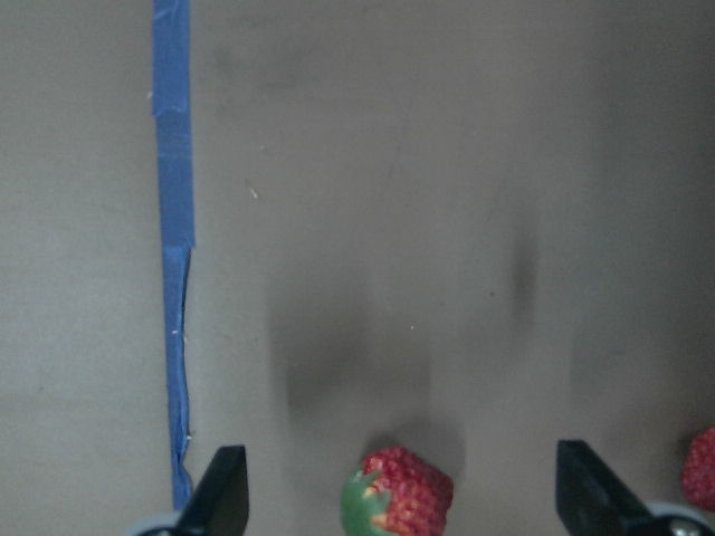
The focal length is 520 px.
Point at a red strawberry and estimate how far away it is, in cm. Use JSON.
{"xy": [398, 496], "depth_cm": 15.5}
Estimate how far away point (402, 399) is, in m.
0.173
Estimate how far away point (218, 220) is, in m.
0.158
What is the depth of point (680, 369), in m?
0.180
